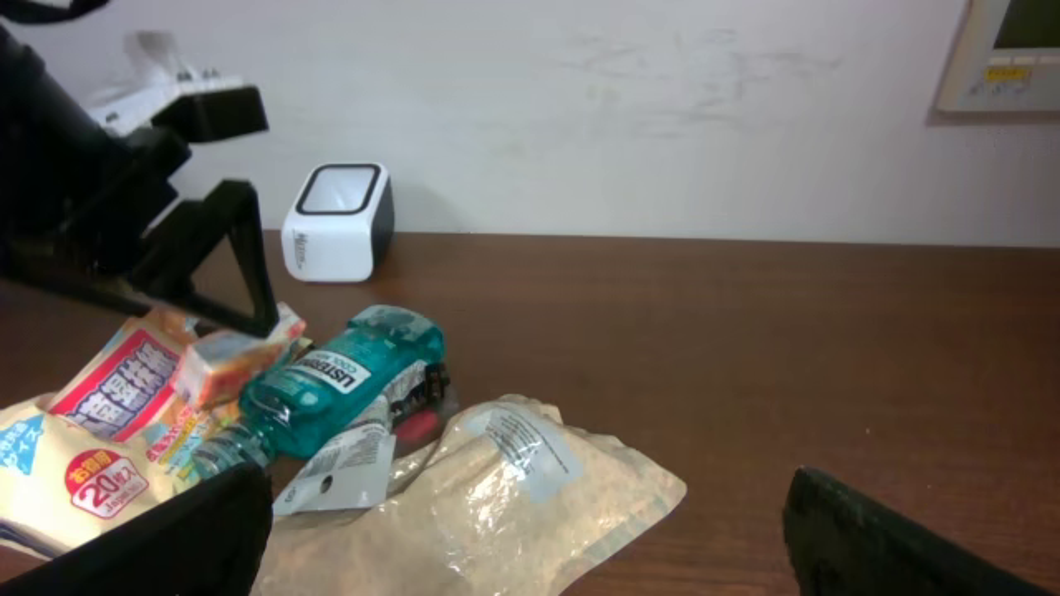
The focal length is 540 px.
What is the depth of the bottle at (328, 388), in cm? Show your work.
Real size ~ 17.1 cm
Endpoints: (197, 471), (433, 323)
Size in the image = sqrt((433 - 197)**2 + (471 - 323)**2) = 279 px
Depth = focal length * real size / size in the image = 540 * 17.1 / 279 = 33.1 cm
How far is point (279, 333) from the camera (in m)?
0.35
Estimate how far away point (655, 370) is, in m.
0.40
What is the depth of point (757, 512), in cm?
29.2
